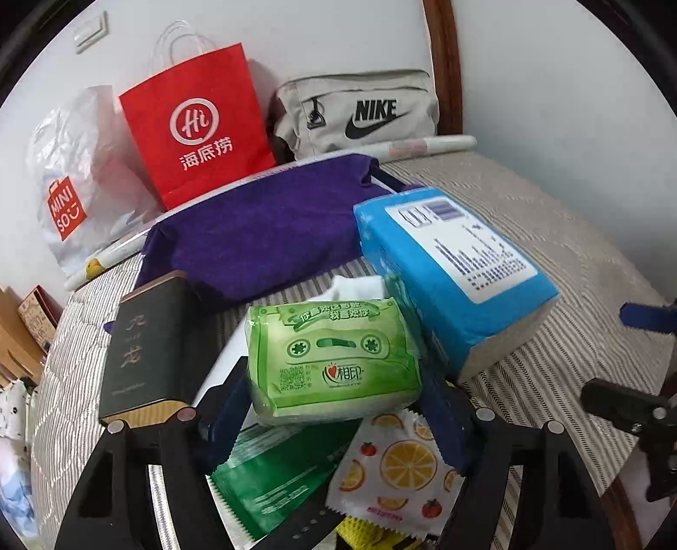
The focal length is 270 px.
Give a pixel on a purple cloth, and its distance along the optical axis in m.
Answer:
[261,225], 0.328 m

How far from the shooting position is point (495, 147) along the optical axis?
53.5 centimetres

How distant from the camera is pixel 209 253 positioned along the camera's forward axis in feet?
1.002

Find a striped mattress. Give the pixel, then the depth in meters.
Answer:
(556,234), 0.260 meters

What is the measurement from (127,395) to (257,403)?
97 millimetres

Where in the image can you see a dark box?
(145, 350)

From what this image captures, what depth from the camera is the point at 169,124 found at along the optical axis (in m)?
0.324

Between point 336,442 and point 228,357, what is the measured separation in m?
0.077

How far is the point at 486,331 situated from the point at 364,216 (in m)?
0.132

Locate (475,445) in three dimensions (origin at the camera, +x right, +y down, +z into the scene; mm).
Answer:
(42, 51, 60)

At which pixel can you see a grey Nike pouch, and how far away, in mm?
(361, 108), 409 mm

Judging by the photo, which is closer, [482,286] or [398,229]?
[482,286]

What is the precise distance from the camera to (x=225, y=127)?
0.372 m

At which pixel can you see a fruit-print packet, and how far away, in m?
[395, 467], 0.098 m

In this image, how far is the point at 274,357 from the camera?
0.101 meters

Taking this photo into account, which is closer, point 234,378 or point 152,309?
point 234,378

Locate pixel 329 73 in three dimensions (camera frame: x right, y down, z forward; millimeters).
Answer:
(-15, -374, 387)

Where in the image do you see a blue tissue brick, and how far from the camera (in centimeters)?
(452, 272), 14.9 centimeters

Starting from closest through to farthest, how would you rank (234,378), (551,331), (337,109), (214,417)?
(214,417) → (234,378) → (551,331) → (337,109)

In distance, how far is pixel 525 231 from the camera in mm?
268

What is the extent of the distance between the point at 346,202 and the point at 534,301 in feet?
0.870

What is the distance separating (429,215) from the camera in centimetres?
19.6

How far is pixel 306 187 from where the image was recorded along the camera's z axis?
0.379m
